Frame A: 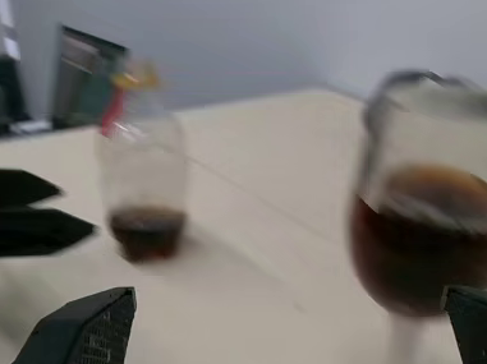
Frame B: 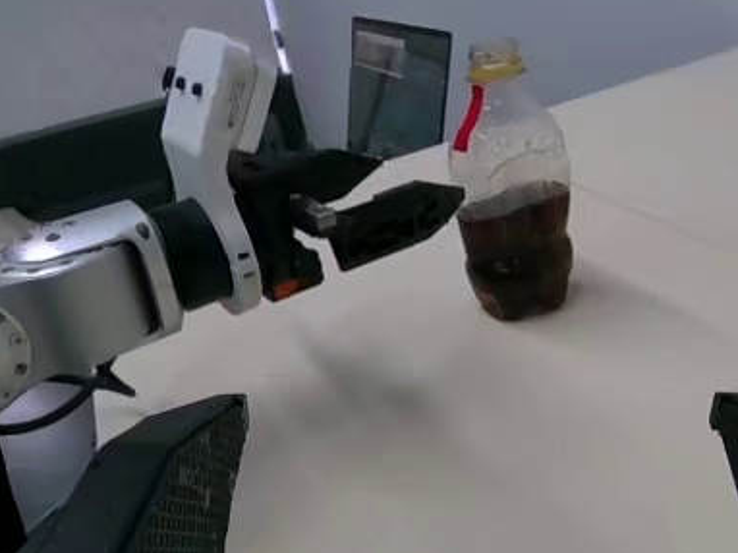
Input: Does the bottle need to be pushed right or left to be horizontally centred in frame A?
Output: right
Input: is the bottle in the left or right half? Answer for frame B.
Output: right
